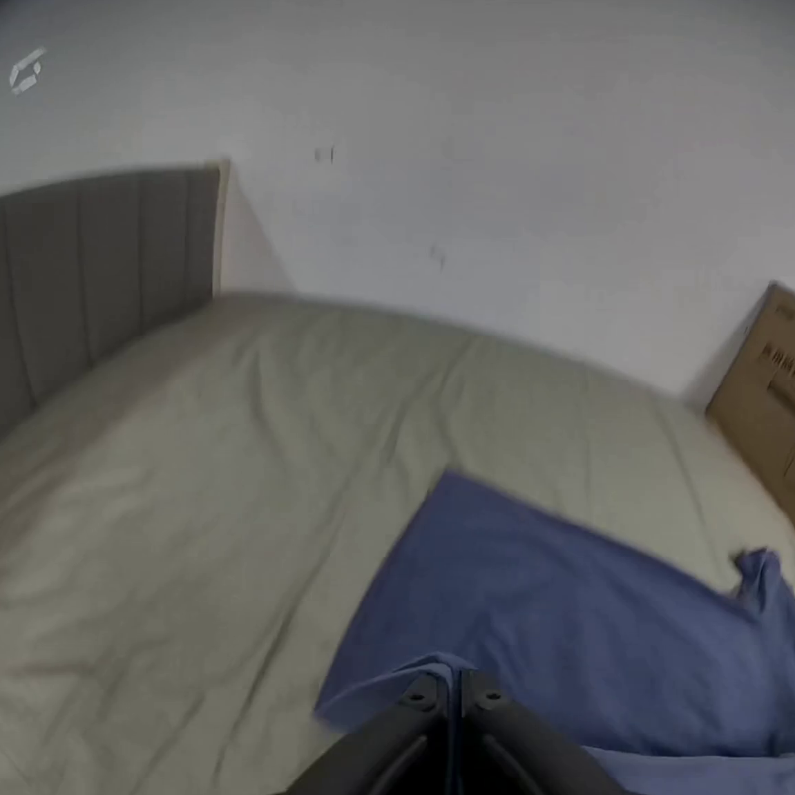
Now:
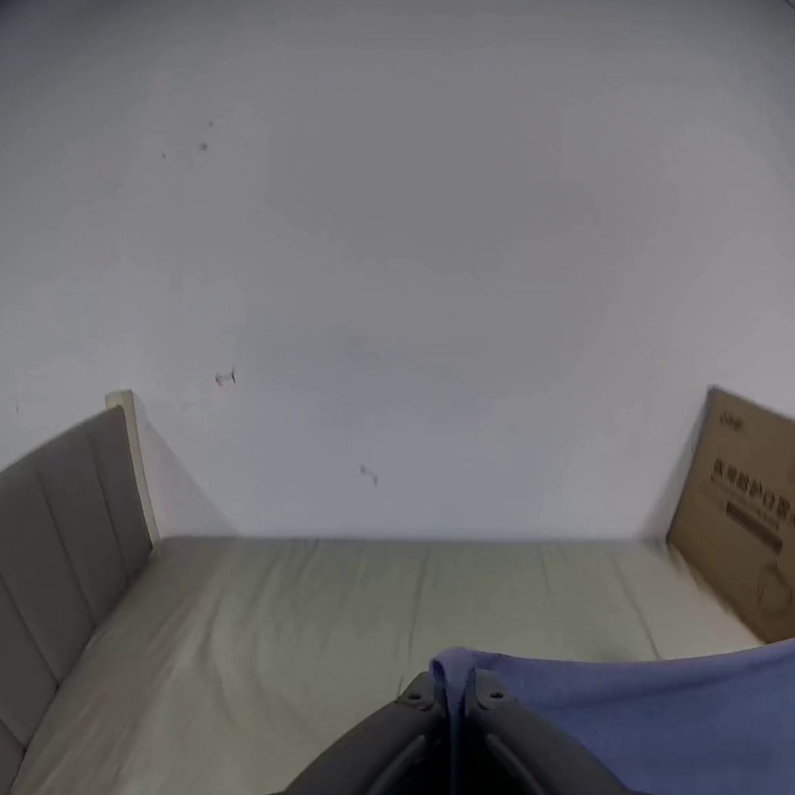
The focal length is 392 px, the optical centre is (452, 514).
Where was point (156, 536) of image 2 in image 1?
[217, 286]
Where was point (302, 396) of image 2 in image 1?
[391, 177]
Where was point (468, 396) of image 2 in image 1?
[544, 207]
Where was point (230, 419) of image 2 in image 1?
[319, 189]
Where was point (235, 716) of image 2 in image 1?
[263, 387]
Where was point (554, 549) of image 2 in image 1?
[597, 373]
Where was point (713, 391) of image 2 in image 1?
[774, 286]
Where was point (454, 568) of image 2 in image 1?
[500, 353]
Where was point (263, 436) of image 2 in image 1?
[347, 206]
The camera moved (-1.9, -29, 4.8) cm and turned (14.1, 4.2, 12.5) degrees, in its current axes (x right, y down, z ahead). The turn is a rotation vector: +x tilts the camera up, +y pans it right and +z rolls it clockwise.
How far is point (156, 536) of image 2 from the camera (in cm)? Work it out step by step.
Match in image 1: (217, 286)
Lens distortion: too large to triangulate
Depth ≈ 83.8 cm
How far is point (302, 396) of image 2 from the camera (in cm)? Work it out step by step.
Match in image 1: (391, 177)
Lens distortion: too large to triangulate
Depth ≈ 79.4 cm
